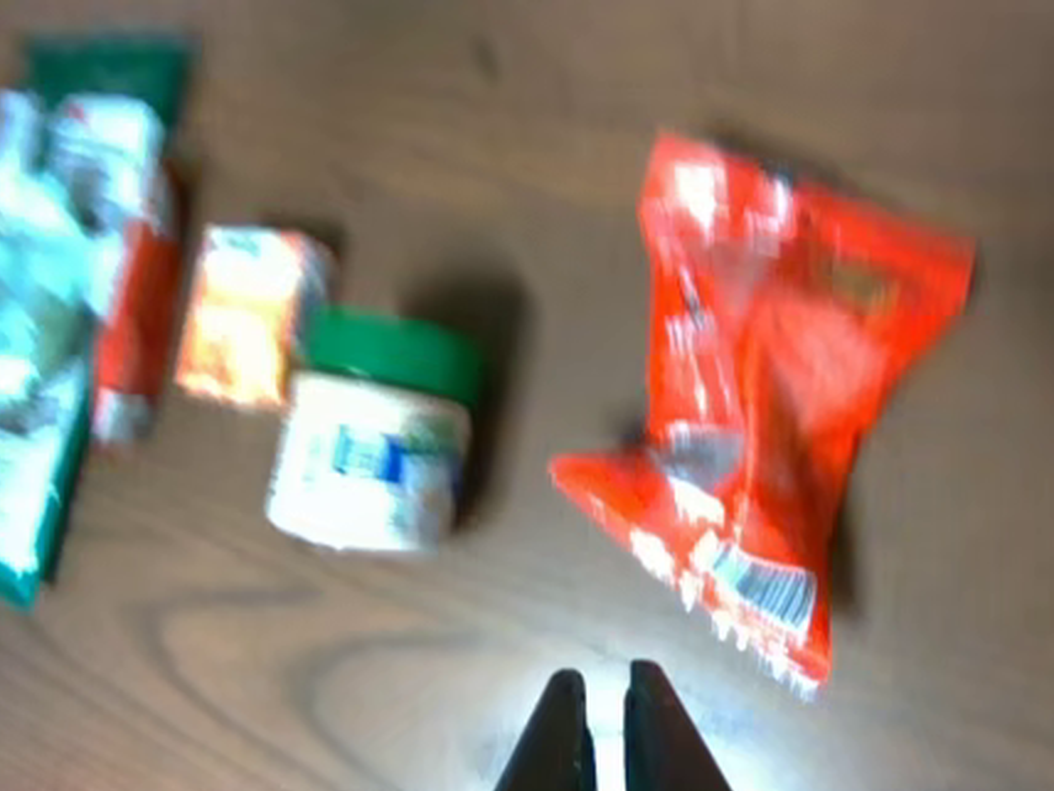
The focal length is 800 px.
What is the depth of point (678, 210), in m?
0.28
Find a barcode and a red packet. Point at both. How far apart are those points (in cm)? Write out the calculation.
Barcode: pixel (774, 587), depth ≈ 25.0 cm
Red packet: pixel (806, 287), depth ≈ 26.5 cm
Difference across the image ≈ 9.8 cm
Depth difference = 26.5 − 25.0 = 1.5 cm
Total distance = √(difference across the image² + depth difference²) = √(9.8² + 1.5²) = 9.9 cm
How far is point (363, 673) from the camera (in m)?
0.34
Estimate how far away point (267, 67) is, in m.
0.39
